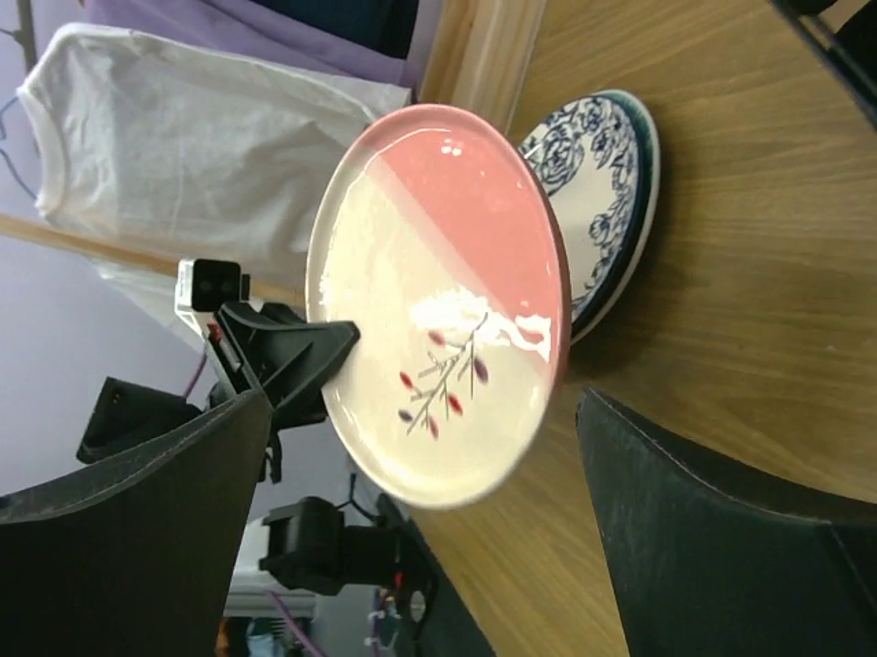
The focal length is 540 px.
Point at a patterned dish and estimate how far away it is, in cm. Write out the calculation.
Position in the image: (436, 249)
Edges: (437, 106), (437, 507)
Size in pixels = 507 - 106 = 401 px
Actual size ≈ 19.5 cm
Distance from the camera = focal length * actual size / size in pixels = 540 * 19.5 / 401 = 26.3 cm
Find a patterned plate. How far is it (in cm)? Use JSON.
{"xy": [592, 153], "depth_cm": 40.8}
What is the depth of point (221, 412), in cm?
12.4
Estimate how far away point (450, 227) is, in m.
0.27
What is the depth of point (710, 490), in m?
0.08
